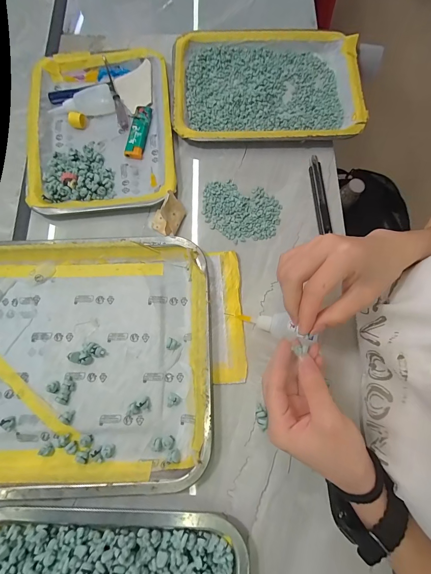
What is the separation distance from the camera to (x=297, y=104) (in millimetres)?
427

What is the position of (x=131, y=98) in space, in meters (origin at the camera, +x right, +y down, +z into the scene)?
(-0.126, -0.284, 0.436)

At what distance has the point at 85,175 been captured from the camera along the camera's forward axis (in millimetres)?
385

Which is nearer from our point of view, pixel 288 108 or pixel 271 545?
pixel 271 545

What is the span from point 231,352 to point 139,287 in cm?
13.3

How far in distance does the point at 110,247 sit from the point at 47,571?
12.39 inches

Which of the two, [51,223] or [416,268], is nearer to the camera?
[416,268]

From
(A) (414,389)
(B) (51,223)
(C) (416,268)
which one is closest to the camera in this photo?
(A) (414,389)

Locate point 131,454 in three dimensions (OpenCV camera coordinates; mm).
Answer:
(-88, 176, 304)

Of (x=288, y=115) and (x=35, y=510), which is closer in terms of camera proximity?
(x=35, y=510)

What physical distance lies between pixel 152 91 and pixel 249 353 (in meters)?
0.403

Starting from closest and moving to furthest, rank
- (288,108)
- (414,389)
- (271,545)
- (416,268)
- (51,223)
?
(414,389) < (416,268) < (271,545) < (51,223) < (288,108)

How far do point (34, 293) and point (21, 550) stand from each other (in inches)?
10.02

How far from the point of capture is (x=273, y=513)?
0.290 metres

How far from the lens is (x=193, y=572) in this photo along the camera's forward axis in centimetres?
26.4

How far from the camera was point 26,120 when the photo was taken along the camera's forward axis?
1.392ft

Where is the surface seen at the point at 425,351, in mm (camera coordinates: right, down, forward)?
(156, 48, 215)

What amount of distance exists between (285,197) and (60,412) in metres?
0.373

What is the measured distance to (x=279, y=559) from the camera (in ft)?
0.937

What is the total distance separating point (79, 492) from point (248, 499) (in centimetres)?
16.7

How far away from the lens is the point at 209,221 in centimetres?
37.8

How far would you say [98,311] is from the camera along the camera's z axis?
339mm

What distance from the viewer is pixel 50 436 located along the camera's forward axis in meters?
0.311
